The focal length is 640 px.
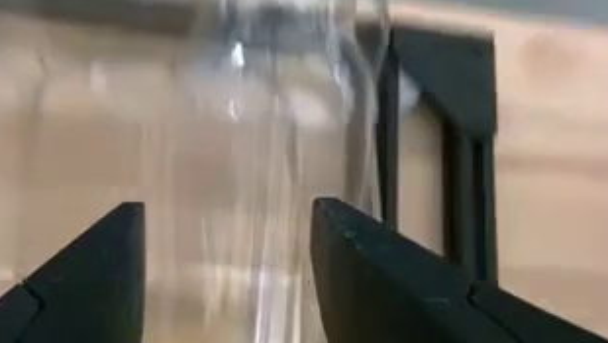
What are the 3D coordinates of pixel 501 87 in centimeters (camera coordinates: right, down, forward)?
(11.4, -5.1, 40.5)

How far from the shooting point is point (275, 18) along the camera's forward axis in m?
0.35

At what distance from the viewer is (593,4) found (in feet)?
5.18

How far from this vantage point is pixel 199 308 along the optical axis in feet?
1.05

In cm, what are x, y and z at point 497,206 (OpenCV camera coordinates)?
(10.4, 1.9, 38.3)

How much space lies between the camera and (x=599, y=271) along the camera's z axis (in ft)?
1.30

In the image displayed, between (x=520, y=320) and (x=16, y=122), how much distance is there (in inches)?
11.99

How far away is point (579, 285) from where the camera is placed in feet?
1.28

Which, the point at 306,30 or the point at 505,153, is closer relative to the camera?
the point at 306,30

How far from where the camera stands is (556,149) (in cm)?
40.7

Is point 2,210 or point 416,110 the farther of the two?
point 416,110

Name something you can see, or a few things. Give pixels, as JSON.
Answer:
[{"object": "clear water bottle", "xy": [267, 151]}]

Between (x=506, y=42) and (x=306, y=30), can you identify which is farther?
(x=506, y=42)

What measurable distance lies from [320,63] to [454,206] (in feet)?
0.35

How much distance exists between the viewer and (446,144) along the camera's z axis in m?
0.38

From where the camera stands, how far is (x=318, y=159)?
1.167ft

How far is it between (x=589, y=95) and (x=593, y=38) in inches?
1.57
